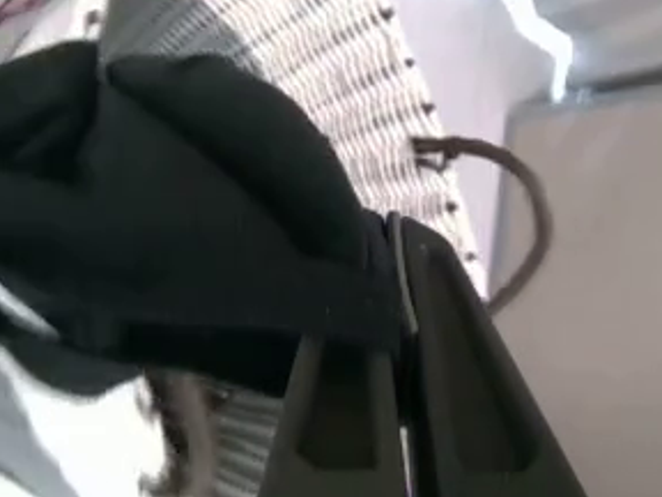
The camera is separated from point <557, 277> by 133.9 cm.
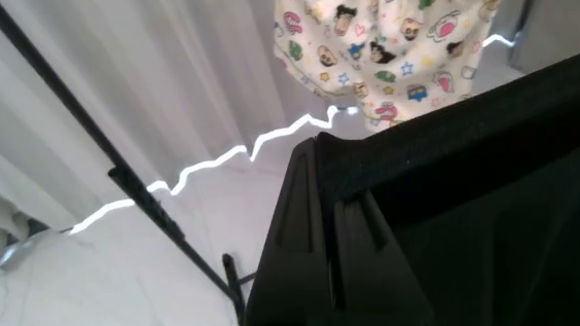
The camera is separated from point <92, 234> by 151.2 cm.
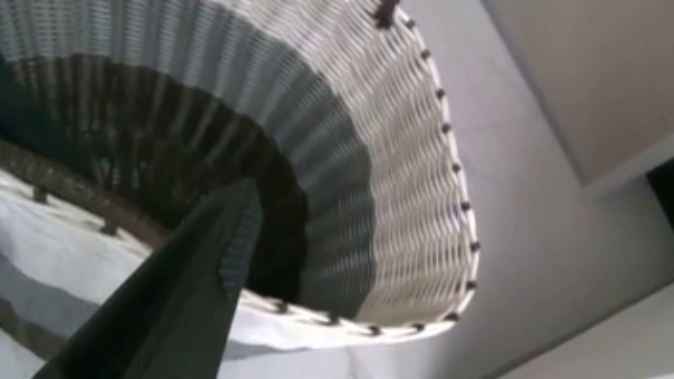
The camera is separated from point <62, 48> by 71.4 cm.
